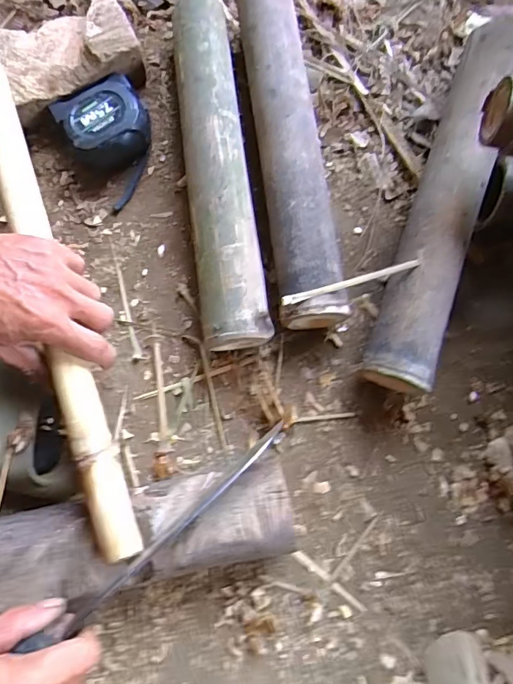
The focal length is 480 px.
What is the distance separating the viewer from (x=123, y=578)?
368mm

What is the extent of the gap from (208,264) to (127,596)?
11.42 inches

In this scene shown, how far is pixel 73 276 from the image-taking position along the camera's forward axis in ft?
1.19

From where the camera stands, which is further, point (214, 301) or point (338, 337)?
point (338, 337)

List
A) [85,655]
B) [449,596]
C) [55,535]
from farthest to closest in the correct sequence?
[449,596]
[55,535]
[85,655]

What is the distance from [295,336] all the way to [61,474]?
23.5 cm

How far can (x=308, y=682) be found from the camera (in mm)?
403

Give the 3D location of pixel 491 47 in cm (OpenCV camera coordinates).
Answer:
(21.2, -26.6, 42.8)

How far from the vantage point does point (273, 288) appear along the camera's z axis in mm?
471

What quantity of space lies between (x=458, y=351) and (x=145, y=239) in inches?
12.51

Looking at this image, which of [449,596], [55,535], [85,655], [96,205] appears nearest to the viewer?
[85,655]

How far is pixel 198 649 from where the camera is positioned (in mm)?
407

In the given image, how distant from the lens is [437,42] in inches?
19.58

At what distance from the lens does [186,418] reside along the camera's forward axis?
43.6 cm

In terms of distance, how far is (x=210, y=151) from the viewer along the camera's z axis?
1.379ft

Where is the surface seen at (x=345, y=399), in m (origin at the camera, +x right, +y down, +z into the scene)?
(0.081, 0.052, 0.445)

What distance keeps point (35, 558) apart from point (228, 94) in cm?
42.6

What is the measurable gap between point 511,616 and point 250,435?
0.862 ft

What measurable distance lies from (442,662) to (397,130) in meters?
0.48

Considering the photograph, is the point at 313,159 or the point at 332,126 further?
the point at 332,126

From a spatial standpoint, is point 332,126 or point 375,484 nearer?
point 375,484

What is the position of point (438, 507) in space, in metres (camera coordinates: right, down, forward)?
(0.159, 0.144, 0.432)

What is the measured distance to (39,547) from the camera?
36.3 centimetres
